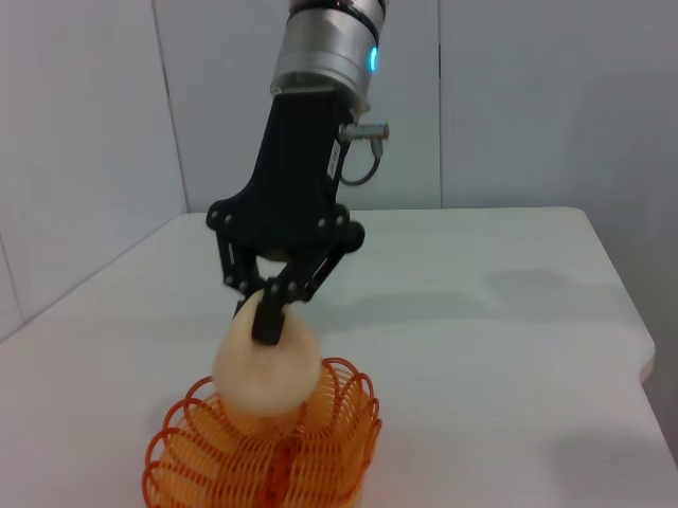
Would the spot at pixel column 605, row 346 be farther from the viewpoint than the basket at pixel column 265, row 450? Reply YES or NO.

YES

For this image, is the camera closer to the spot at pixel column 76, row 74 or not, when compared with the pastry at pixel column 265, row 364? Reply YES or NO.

NO

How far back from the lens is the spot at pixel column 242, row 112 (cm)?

Around 92.6 cm.

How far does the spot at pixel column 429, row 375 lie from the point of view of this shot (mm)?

It's roughly 518 mm from the lens.

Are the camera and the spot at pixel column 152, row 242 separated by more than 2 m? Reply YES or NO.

NO

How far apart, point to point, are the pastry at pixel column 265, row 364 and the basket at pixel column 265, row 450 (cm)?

My estimate is 6.3 cm.

